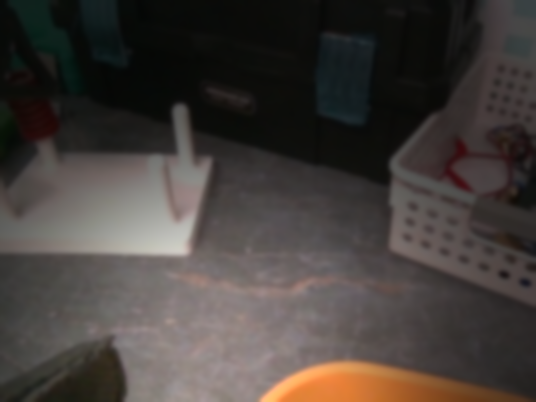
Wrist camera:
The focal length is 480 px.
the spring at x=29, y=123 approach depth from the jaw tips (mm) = 286
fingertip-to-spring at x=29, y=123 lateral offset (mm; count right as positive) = -246
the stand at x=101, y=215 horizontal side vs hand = left
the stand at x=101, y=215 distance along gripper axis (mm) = 248
